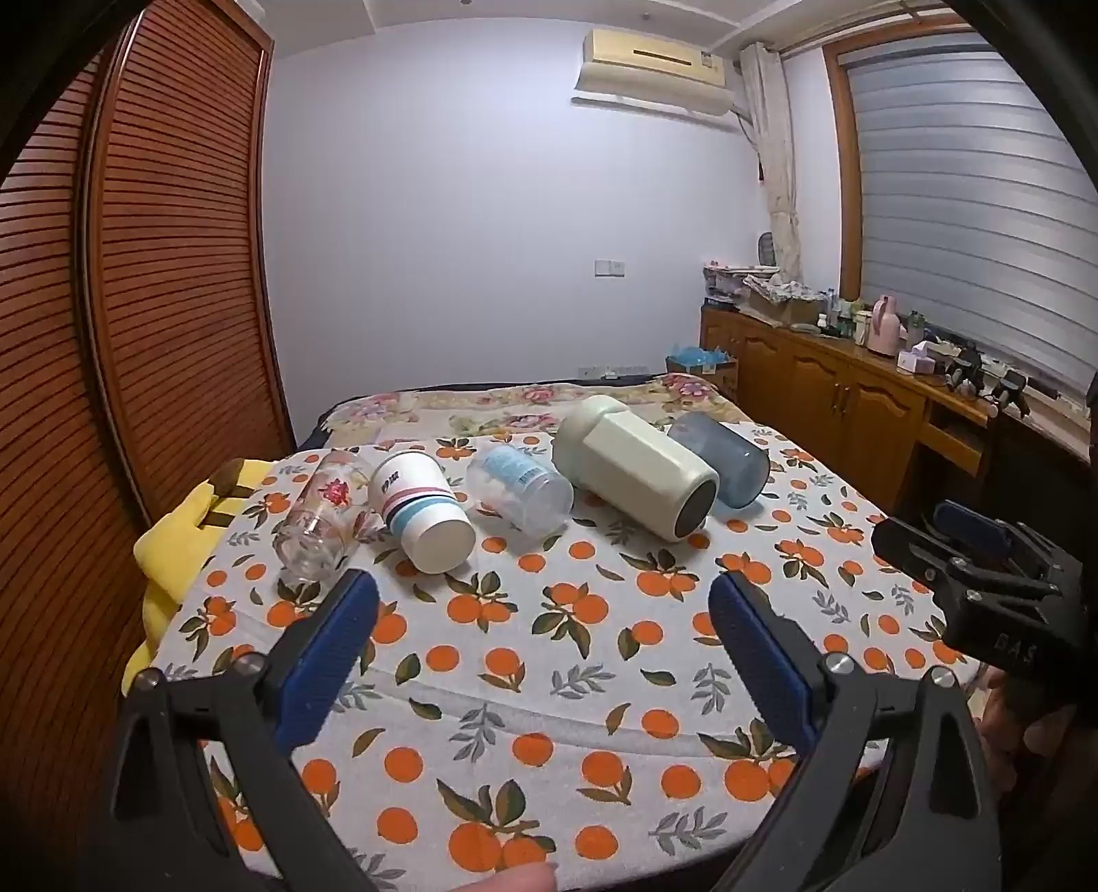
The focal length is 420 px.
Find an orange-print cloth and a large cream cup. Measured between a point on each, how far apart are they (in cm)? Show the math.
Orange-print cloth: at (550, 687), depth ≈ 21.5 cm
Large cream cup: at (635, 467), depth ≈ 32.6 cm
Gap in the image plane ≈ 14.0 cm
Depth gap = 32.6 − 21.5 = 11.1 cm
Total distance = √(gap in the image plane² + depth gap²) = √(14.0² + 11.1²) = 17.9 cm
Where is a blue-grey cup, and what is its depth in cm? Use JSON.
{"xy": [725, 457], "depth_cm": 36.5}
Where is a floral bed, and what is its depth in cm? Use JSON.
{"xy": [536, 402], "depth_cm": 141.6}
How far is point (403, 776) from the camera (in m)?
0.157
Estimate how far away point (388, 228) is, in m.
1.818
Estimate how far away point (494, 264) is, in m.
2.016
